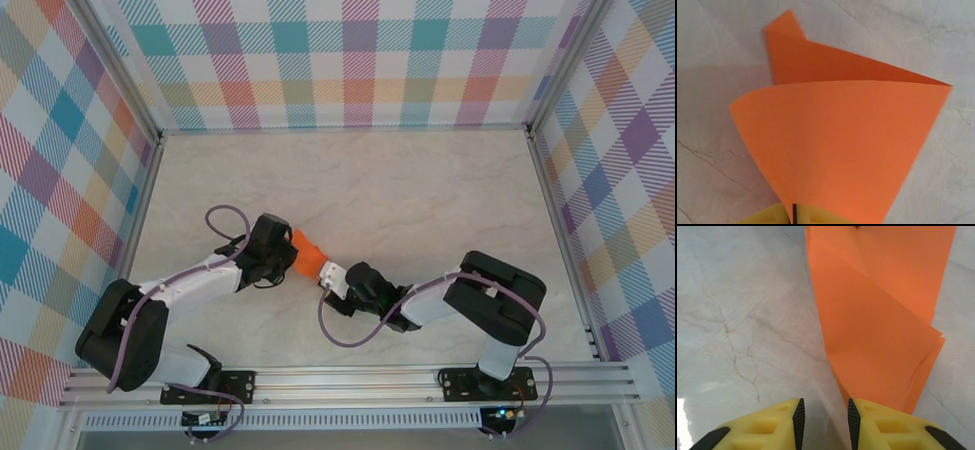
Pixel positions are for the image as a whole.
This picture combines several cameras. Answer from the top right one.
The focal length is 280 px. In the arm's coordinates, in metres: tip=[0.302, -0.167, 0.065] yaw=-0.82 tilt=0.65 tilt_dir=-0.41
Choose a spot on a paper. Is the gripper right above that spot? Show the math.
Paper: at (839, 149)
Where the gripper would land: (734, 172)
Offset right in the image ~ 0.054 m
Offset up in the image ~ 0.003 m
Image right, in the arm's axes = (cos(yaw), sin(yaw)) = (cos(-0.82), sin(-0.82)) = (0.682, -0.731)
Image up, in the arm's axes = (-sin(yaw), cos(yaw)) = (0.731, 0.682)
Move = offset right * image right + offset up * image up = 0.054 * (0.682, -0.731) + 0.003 * (0.731, 0.682) = (0.039, -0.037) m
New position = tip + move = (0.302, -0.167) + (0.039, -0.037) = (0.341, -0.204) m
Length of the move = sqrt(0.039**2 + (-0.037)**2) = 0.054 m
Lined up (within 0.02 m)? 0.054 >= 0.02, so no
